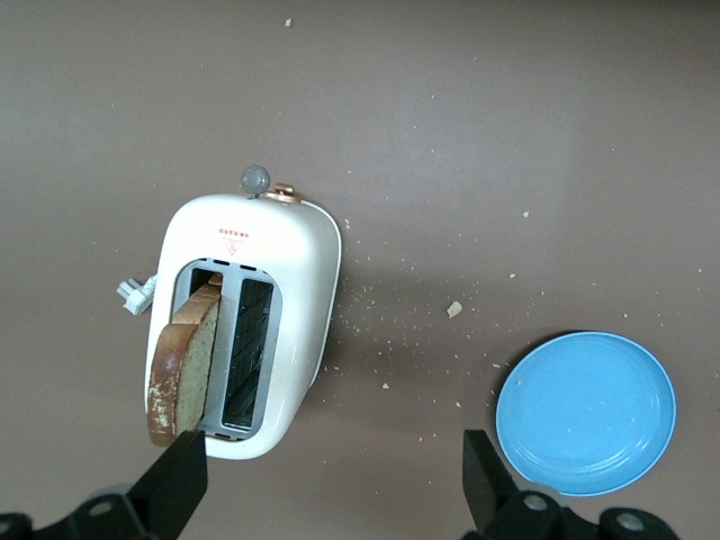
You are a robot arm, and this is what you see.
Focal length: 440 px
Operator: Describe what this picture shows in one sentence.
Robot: A white toaster with bread in one slot lies beside a round blue plate on a crumb-strewn grey-brown surface, with black gripper fingers at the bottom edge.
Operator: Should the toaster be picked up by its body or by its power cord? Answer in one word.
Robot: Body
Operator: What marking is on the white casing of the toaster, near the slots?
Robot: A small red warning triangle with red characters
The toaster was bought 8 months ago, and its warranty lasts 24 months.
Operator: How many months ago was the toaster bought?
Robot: The toaster was bought 8 months ago.
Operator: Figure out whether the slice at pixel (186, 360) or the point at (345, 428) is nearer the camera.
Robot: slice at pixel (186, 360)
